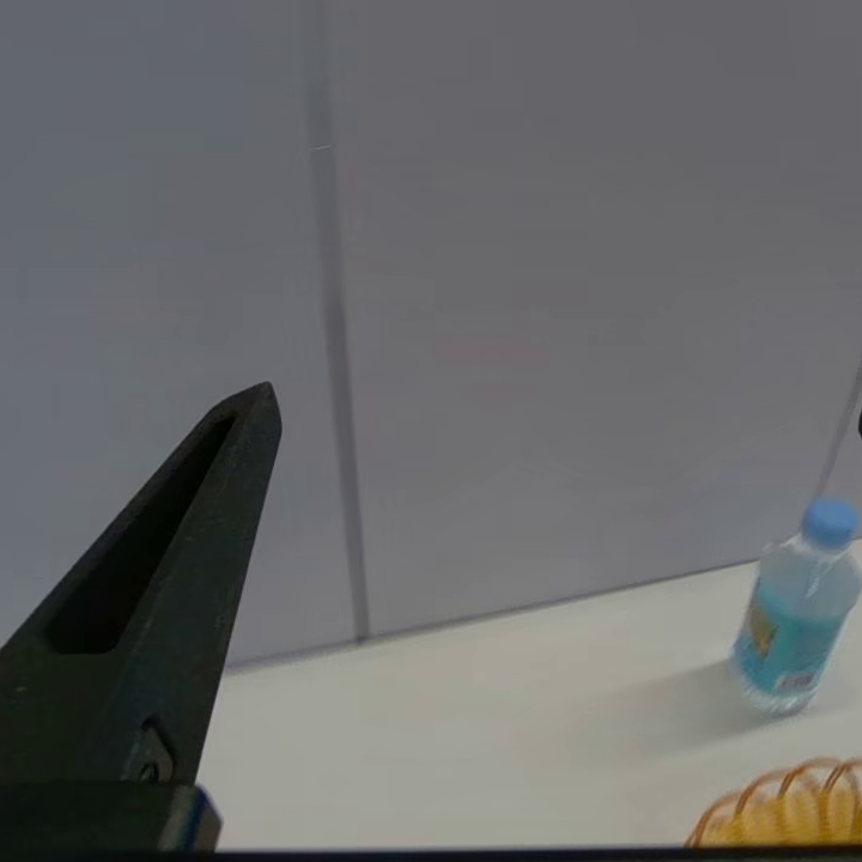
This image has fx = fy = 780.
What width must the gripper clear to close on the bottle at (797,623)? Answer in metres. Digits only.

0.06

